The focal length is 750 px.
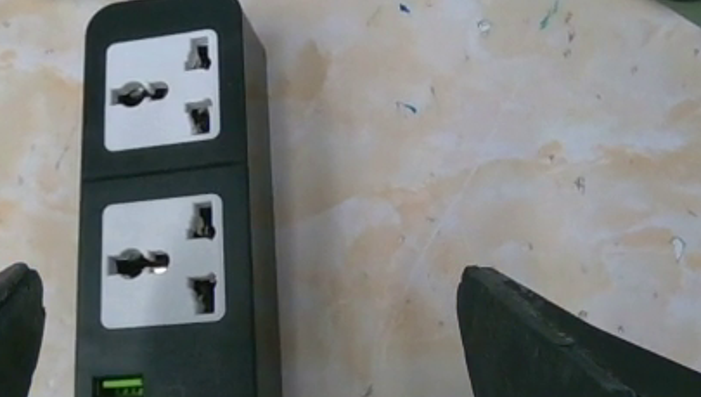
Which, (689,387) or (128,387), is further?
(128,387)

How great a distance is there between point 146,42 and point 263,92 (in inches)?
1.54

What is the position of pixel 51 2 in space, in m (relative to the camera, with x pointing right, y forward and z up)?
(-0.107, 0.257, 0.070)

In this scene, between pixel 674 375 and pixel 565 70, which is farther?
pixel 565 70

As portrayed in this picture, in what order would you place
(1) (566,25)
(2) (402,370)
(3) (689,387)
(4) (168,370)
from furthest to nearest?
(1) (566,25), (2) (402,370), (4) (168,370), (3) (689,387)

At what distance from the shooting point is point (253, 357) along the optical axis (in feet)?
0.610

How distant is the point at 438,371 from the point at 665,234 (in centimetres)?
7.3

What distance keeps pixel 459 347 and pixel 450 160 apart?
5.4 centimetres

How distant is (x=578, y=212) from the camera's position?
0.717 ft

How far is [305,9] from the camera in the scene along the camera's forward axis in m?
0.245

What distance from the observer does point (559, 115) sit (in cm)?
22.7

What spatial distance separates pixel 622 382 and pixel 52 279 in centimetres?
18.5

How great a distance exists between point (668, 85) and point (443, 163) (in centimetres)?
6.8

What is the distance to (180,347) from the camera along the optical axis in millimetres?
188

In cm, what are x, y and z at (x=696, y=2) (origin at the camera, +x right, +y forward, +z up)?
(9.8, 22.1, 5.6)

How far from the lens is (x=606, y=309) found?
211 millimetres

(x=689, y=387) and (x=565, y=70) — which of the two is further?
(x=565, y=70)

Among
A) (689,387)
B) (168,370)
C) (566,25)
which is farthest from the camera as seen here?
(566,25)

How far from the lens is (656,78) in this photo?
8.93 inches

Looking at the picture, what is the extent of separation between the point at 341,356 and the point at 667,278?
0.091 m

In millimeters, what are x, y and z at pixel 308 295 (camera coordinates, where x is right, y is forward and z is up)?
(-13, 220, -28)

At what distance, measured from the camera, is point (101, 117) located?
0.208 metres

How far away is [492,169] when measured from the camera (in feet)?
0.736
